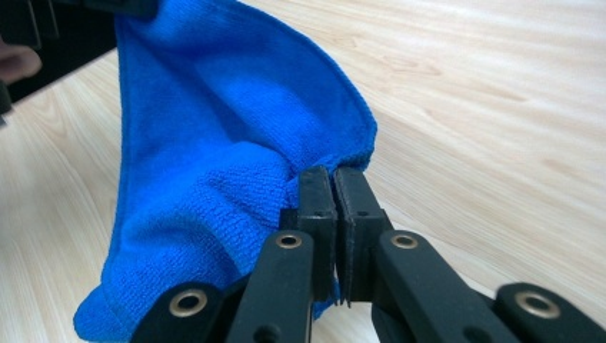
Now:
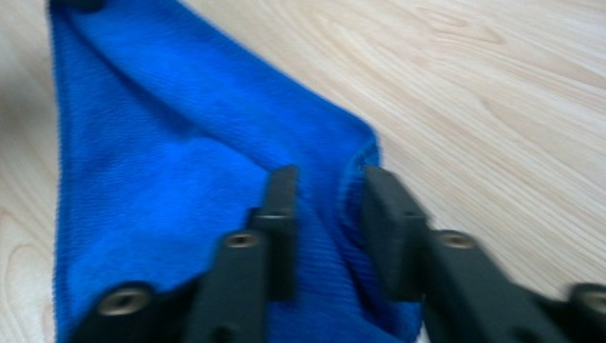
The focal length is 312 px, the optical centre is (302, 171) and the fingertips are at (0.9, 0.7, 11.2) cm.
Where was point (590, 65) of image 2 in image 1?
[497, 84]
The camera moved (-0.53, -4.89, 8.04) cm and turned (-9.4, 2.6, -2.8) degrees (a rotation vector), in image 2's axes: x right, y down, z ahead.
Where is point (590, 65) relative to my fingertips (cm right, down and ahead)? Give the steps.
In image 1: (497, 84)
Lens distortion: small
Without the rotation = (497, 84) rotated by (9.4, -2.6, 2.8) degrees = (494, 39)
Parallax in x = 494 - 590 = -96 px
Pixels from centre = 494 - 302 = 192 px
Depth = (focal length × move right - pixels from centre × move ahead) / parallax = (312 × (-0.53) - 192 × 8.04) / (-96) = (-165.36 - 1543.68) / (-96) = -1709.04 / (-96) = 17.8 cm
Right of the camera ≈ 16.6 cm
Down from the camera ≈ -6.1 cm
Offset = (right, down, depth) - fingertips = (16.6, -6.1, 17.8) - (0.9, 0.7, 11.2) = (15.7, -6.8, 6.6) cm
If I closed now, would that point be between the fingertips? no
